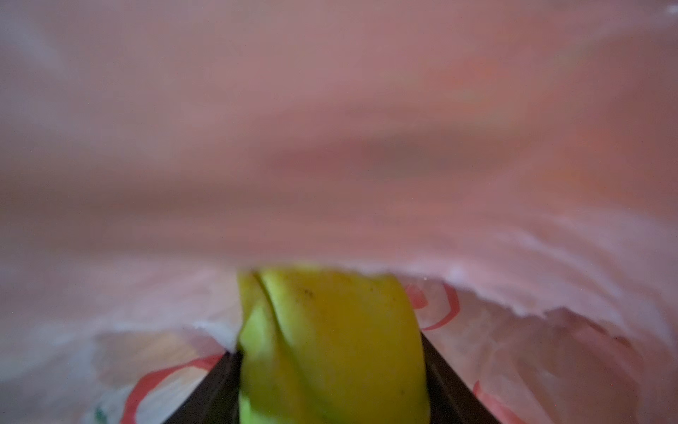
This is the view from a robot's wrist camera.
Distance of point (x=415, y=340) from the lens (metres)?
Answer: 0.073 metres
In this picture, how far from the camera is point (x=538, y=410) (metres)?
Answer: 0.123 metres
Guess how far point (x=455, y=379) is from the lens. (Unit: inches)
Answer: 2.6 inches
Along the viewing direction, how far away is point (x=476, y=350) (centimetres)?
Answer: 13.8 centimetres
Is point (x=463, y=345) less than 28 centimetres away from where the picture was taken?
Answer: yep
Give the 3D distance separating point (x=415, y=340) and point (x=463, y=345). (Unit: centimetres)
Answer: 9.6 centimetres
